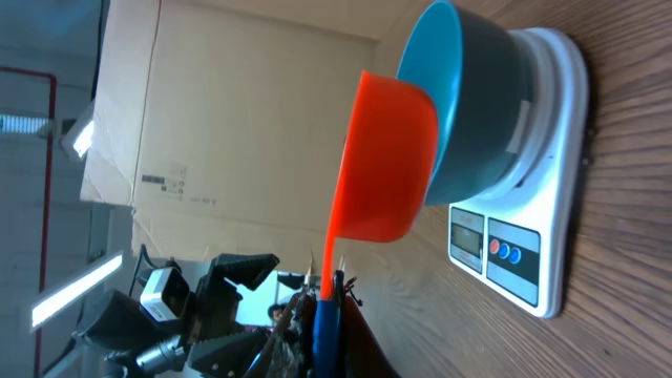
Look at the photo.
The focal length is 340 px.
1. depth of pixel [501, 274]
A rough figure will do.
About 28 centimeters
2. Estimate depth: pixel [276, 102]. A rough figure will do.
About 102 centimeters
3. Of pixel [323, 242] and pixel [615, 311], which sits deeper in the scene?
Pixel [323, 242]
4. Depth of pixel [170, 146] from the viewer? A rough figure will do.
About 104 centimeters
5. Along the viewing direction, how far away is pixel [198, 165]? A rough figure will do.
About 105 centimeters
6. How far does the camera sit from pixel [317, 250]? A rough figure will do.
About 111 centimeters
